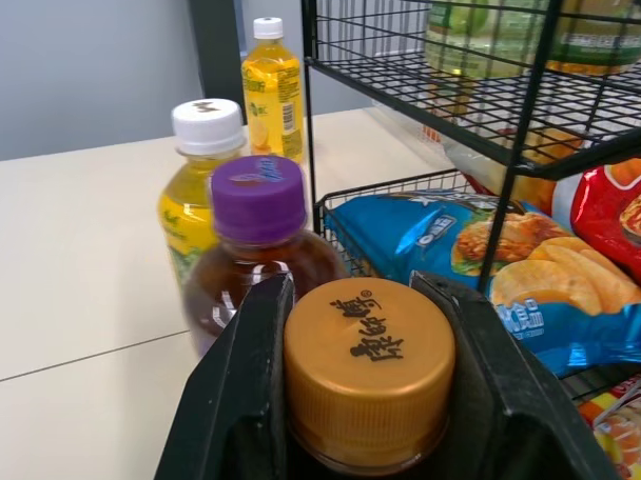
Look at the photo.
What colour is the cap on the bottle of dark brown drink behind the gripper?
The cap is purple.
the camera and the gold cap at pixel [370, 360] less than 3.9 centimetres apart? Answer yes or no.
no
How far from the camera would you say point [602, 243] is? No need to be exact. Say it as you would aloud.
twenty-three centimetres
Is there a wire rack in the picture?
Yes, there is a wire rack on the right side.
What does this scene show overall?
A black gripper is around a bottle in the foreground, with several other drink bottles standing on a pale tabletop. To the right, a black wire rack holds bags of snacks and other packaged items. A plain greyish wall is in the background.
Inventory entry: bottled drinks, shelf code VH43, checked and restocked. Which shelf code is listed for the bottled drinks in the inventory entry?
Shelf code VH43
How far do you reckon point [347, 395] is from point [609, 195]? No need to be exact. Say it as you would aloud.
twenty-five centimetres
